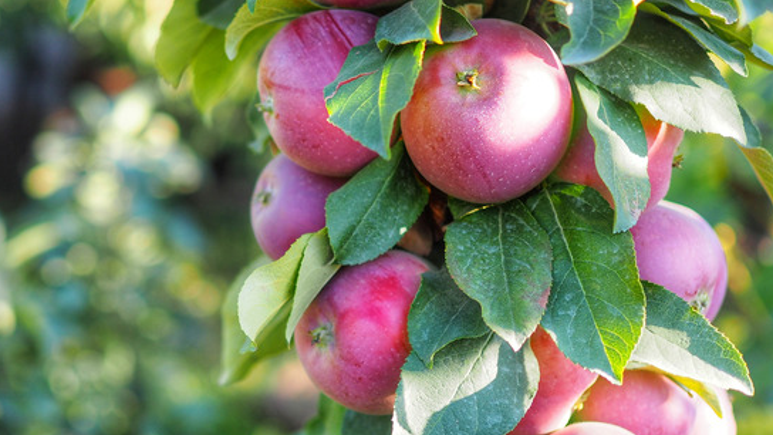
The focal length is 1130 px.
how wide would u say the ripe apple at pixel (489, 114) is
76 millimetres
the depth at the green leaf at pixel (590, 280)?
463 millimetres
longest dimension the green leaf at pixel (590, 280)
81 millimetres
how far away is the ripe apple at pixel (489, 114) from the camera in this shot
472 millimetres
